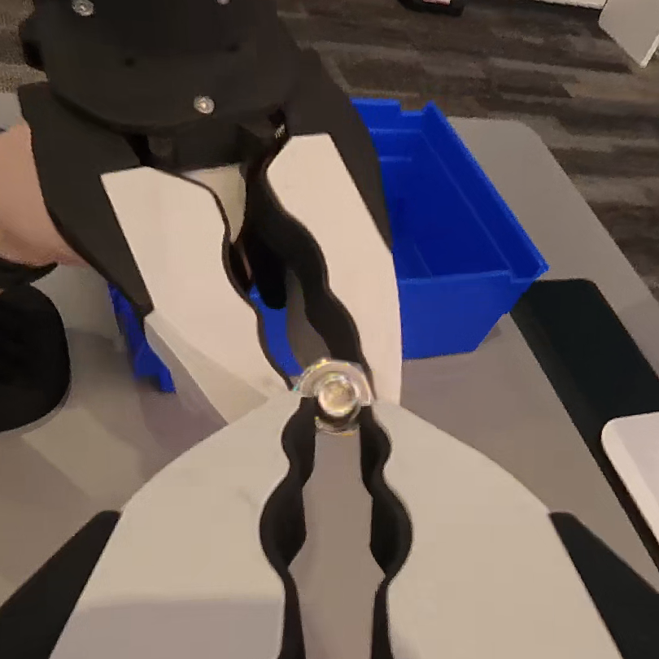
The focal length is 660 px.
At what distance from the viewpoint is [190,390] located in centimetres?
17.1

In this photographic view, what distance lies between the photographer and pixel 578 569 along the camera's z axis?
8.1cm

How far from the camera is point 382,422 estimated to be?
0.116 meters

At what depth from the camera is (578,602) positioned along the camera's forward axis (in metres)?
0.076

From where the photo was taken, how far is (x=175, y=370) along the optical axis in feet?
0.565

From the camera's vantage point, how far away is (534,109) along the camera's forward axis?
2598 millimetres

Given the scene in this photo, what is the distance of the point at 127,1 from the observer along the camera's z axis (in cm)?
20.3
